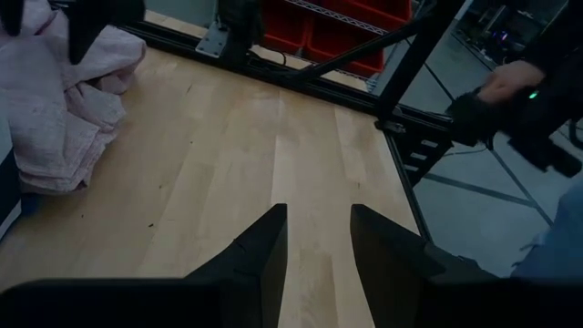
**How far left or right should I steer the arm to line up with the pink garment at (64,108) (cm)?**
24.3 to the left

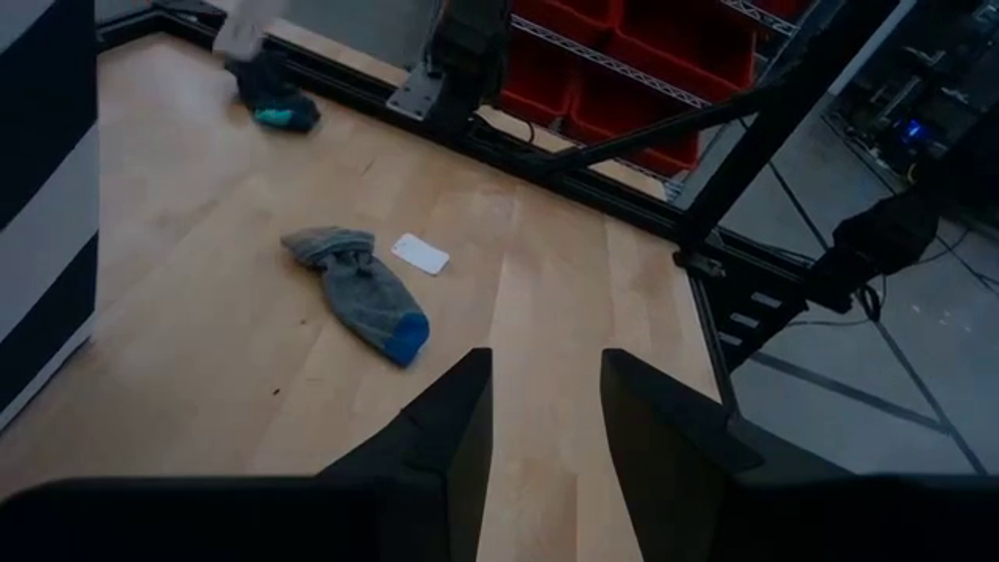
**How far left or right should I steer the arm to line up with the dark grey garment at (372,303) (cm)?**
11.5 to the left

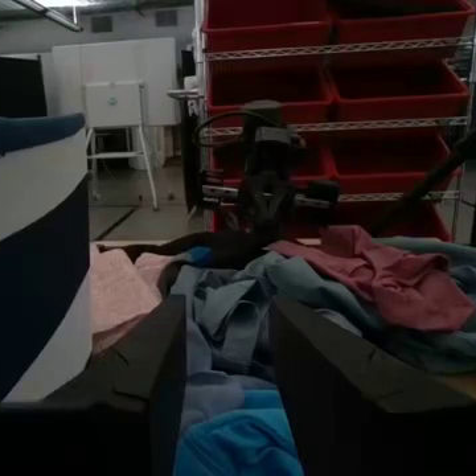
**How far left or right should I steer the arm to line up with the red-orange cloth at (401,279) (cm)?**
20.2 to the right

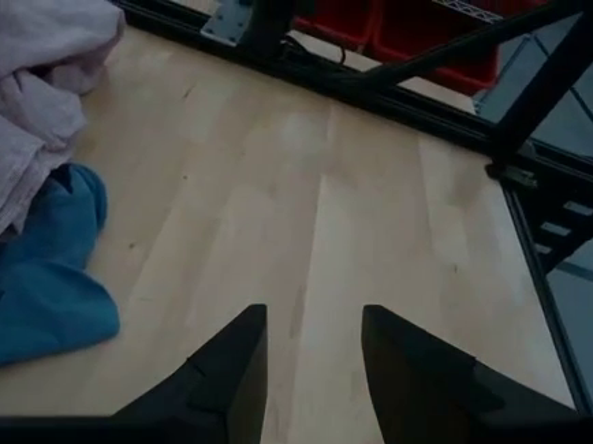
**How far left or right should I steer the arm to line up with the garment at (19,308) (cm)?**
16.3 to the left

